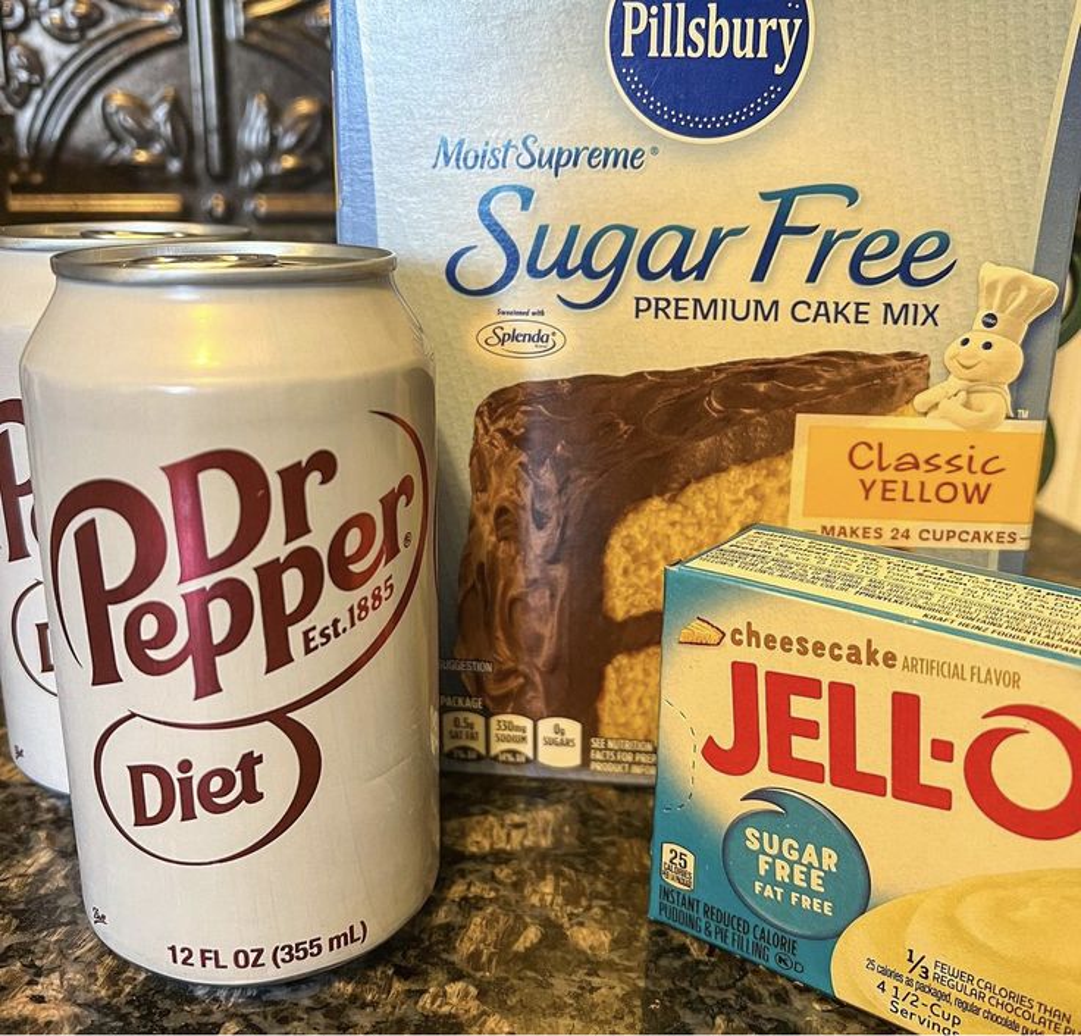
the diet dr pepper can at 240,601 width ... 6.2 cm
the diet dr pepper can at 240,601 actual length ... 11.8 cm
length estimate for the can rim at 231,271 ... 5.5 cm
